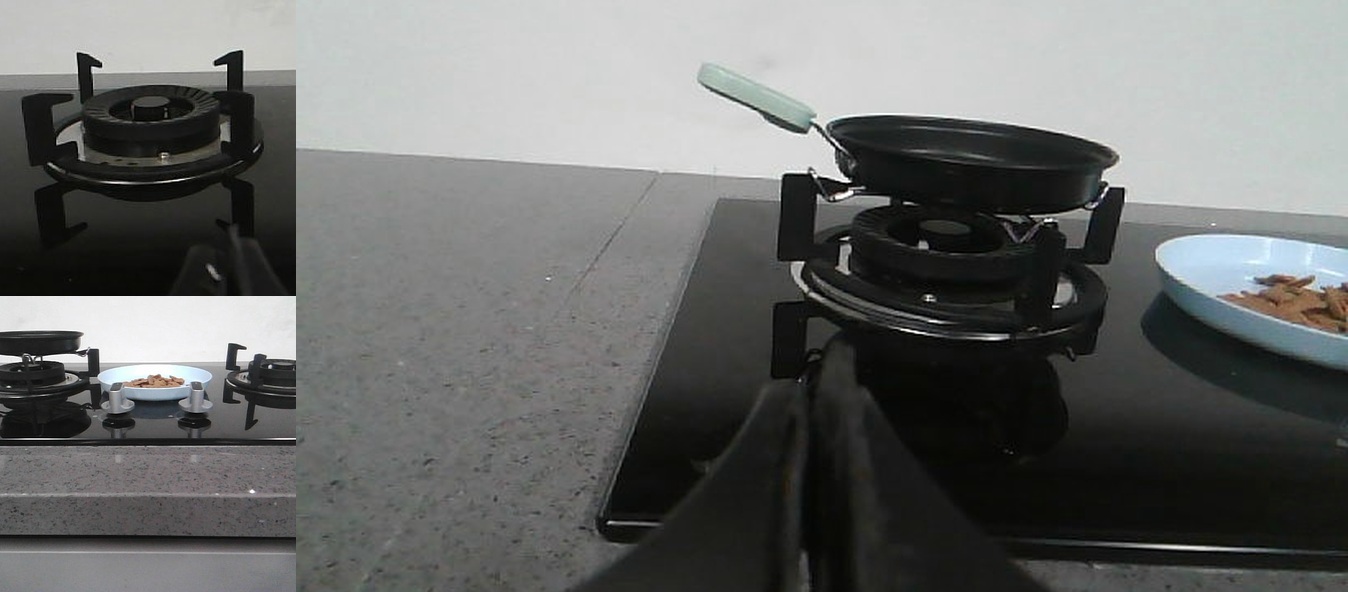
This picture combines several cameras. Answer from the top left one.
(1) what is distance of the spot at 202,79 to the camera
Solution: I'd say 69.2 cm.
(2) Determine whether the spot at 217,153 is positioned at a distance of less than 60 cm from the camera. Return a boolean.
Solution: True
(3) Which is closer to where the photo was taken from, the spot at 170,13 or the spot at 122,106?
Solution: The spot at 122,106 is nearer.
